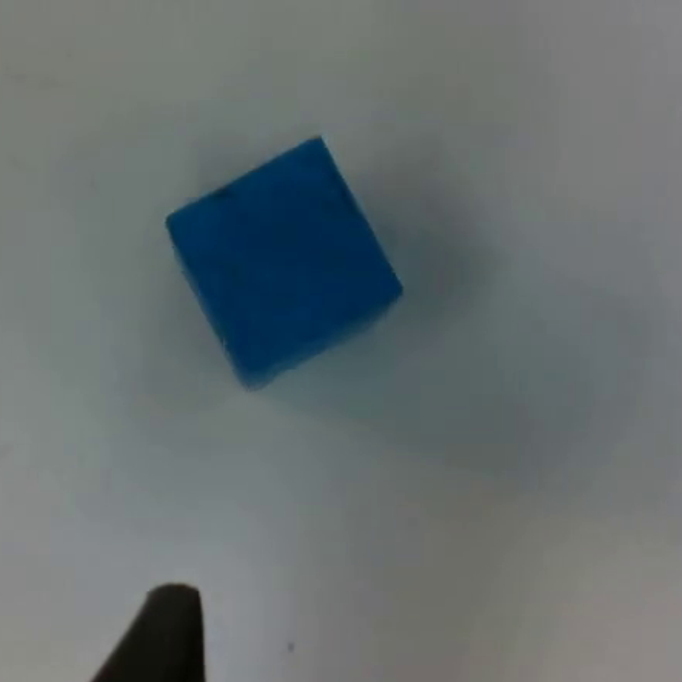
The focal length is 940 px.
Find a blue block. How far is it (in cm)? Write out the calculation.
Location: (287, 268)
Endpoints: (238, 179), (327, 345)
Size in the image = √((327 - 238)² + (345 - 179)²) = 188 px
Physical size ≈ 5.1 cm
Distance from the camera = focal length · physical size / size in the image = 940 · 5.1 / 188 = 25.5 cm
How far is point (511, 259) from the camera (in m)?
0.308
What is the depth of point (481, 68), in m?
0.315
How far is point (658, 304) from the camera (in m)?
0.307
